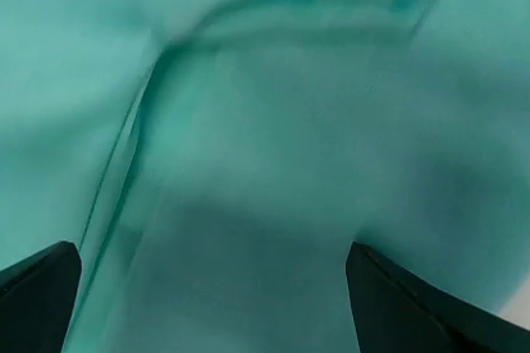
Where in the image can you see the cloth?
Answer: (246, 142)
